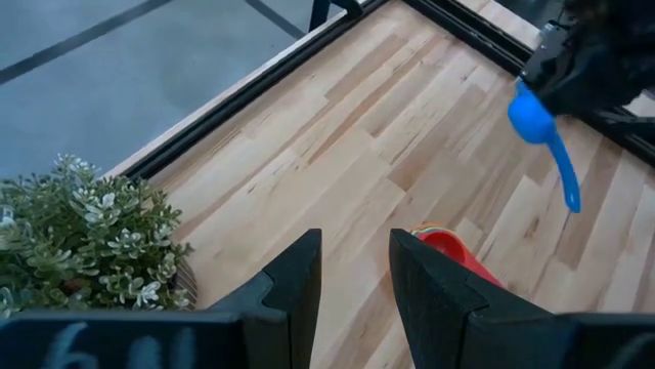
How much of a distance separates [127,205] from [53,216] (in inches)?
1.72

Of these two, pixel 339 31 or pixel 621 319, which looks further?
pixel 339 31

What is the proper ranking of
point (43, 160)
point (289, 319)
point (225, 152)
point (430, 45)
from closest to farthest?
point (289, 319) < point (225, 152) < point (430, 45) < point (43, 160)

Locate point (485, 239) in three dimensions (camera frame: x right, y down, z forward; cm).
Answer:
(23.1, 7.7, 48.8)

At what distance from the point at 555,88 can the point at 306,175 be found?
1.022 feet

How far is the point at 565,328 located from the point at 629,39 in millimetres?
349

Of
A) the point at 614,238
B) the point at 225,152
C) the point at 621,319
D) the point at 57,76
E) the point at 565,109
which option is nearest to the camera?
the point at 621,319

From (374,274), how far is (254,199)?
19.0 centimetres

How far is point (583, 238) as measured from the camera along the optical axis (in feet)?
1.702

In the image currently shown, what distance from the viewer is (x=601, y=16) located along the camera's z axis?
0.292 m

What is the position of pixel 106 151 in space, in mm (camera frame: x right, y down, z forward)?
(-903, -145, 1332)

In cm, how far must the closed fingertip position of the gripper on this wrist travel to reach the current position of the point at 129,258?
18.6

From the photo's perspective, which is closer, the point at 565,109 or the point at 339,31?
the point at 565,109

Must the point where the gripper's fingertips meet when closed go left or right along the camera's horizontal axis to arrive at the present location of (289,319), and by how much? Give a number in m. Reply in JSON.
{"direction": "left", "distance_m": 0.017}

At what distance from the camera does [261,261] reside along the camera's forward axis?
42.0cm

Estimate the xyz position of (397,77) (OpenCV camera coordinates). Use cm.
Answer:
(12.4, -19.9, 60.3)

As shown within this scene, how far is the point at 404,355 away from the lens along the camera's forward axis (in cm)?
40.0

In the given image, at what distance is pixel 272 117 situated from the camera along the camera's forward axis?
1.700 ft

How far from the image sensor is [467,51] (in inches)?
26.30

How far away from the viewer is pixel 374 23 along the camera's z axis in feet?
2.155

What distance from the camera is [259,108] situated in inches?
20.52

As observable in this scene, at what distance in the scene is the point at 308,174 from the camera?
0.485m

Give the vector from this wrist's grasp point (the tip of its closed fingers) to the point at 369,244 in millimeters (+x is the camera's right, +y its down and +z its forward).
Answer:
(45, 60, 345)

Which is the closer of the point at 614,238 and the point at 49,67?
the point at 614,238

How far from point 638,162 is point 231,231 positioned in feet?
2.409

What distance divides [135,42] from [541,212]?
5.992ft

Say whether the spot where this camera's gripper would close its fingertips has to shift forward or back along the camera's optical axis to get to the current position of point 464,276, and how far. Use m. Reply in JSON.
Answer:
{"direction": "back", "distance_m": 0.037}
